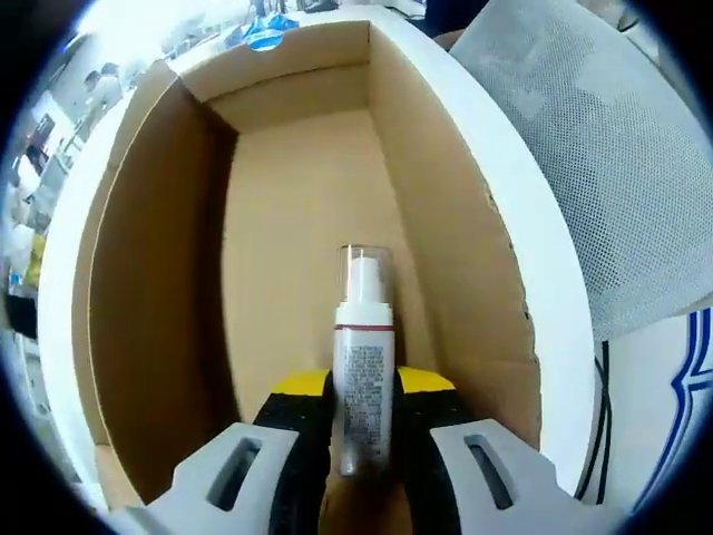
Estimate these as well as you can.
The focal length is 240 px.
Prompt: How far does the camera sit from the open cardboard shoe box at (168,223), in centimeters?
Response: 10.6 cm

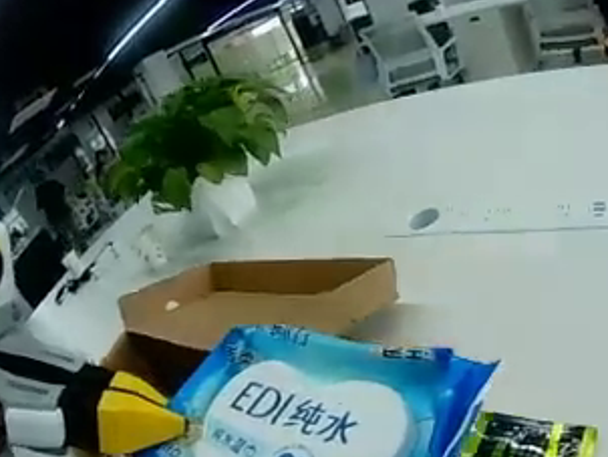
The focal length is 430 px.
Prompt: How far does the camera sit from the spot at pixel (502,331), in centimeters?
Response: 30.8 cm

